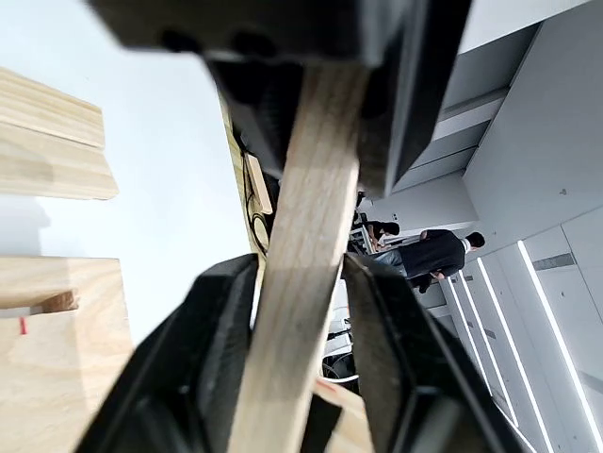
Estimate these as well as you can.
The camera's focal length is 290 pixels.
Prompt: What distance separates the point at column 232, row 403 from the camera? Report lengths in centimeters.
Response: Roughly 7.5 cm.

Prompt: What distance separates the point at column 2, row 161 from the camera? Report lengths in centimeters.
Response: Roughly 15.2 cm.

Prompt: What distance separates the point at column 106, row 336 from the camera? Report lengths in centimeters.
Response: Roughly 17.2 cm.

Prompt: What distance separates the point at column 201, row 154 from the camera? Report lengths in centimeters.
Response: Roughly 38.7 cm.

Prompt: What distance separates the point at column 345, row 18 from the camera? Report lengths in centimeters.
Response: Roughly 4.5 cm.

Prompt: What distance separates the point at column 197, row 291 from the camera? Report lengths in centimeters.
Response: Roughly 7.4 cm.

